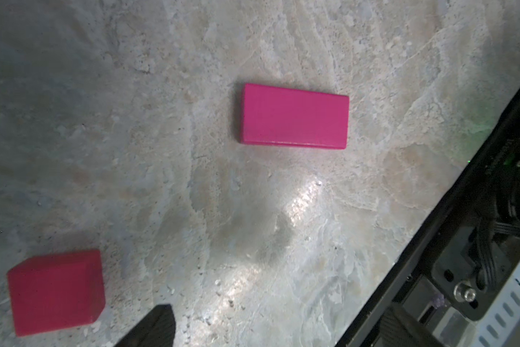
I need the length of the pink block at pixel (288, 116). Maybe 2.4 inches.
Tell me how far into the scene the pink block at pixel (288, 116) sits, measured from the camera. 5.2 inches, roughly.
